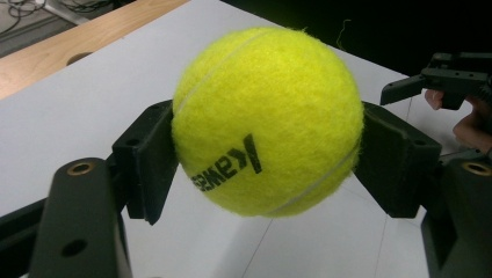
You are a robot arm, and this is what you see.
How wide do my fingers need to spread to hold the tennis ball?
6.8 centimetres

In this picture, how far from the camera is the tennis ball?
7.5 centimetres

